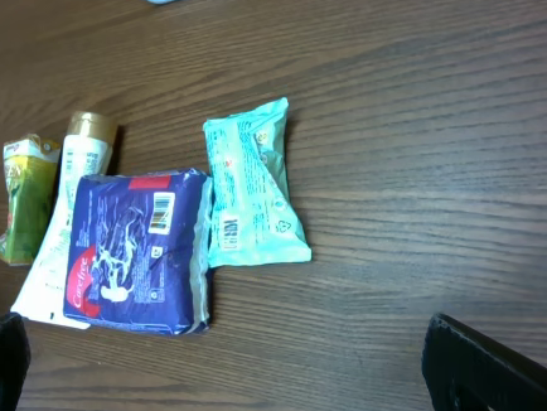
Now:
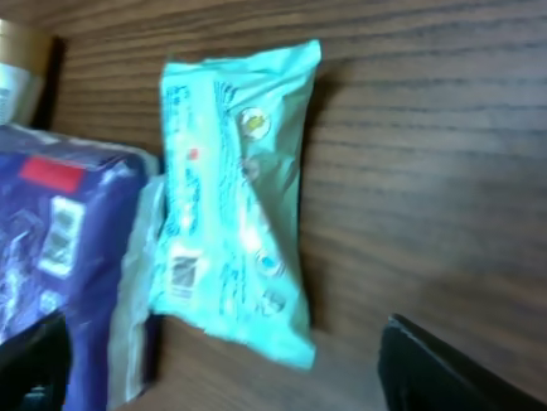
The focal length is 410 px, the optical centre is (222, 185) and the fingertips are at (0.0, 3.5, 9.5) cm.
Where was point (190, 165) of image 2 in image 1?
[226, 170]
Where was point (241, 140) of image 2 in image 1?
[257, 145]
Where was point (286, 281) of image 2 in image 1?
[290, 212]
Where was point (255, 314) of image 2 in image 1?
[276, 233]
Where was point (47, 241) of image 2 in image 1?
[152, 218]
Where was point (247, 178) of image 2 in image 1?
[262, 162]
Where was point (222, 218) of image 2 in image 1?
[249, 191]
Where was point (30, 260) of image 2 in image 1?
[140, 232]
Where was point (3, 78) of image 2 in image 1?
[94, 147]
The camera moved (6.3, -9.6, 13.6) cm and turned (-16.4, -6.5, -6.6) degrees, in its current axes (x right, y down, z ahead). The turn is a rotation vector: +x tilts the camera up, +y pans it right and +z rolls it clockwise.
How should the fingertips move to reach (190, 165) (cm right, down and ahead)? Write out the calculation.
In image 1: (226, 170)
Lens distortion: small
Without the rotation = (226, 170) rotated by (16.4, 6.5, 6.6) degrees = (283, 51)
Shift in y = 51 − 165 = -114 px
Pixels from centre = 51 − 185 = -134 px
Depth = (focal length × move down − pixels from centre × move ahead) ÷ shift = (410 × (-9.6) − (-134) × 13.6) ÷ (-114) = (-3936 − (-1822.4)) ÷ (-114) = -2113.6 ÷ (-114) = 18.5 cm
Right of the camera = (x − centre x) × depth ÷ focal length = (190 − 222) × 18.5 ÷ 410 = -1.4 cm
Down from the camera = (y − centre y) × depth ÷ focal length = (165 − 185) × 18.5 ÷ 410 = -0.9 cm
Offset = (right, down, depth) − fingertips = (-1.4, -0.9, 18.5) − (0.0, 3.5, 9.5) = (-1.4, -4.4, 9.0) cm
Between the fingers? no
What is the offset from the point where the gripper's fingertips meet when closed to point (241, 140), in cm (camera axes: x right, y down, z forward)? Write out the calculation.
In image 1: (257, 145)
Lens distortion: small
Without the rotation = (257, 145) rotated by (16.4, 6.5, 6.6) degrees = (321, 26)
Shift in y = 26 − 140 = -114 px
Pixels from centre = 26 − 185 = -159 px
Depth = (focal length × move down − pixels from centre × move ahead) ÷ shift = (410 × (-9.6) − (-159) × 13.6) ÷ (-114) = (-3936 − (-2162.4)) ÷ (-114) = -1773.6 ÷ (-114) = 15.6 cm
Right of the camera = (x − centre x) × depth ÷ focal length = (241 − 222) × 15.6 ÷ 410 = 0.7 cm
Down from the camera = (y − centre y) × depth ÷ focal length = (140 − 185) × 15.6 ÷ 410 = -1.7 cm
Offset = (right, down, depth) − fingertips = (0.7, -1.7, 15.6) − (0.0, 3.5, 9.5) = (0.7, -5.2, 6.1) cm
Between the fingers? no
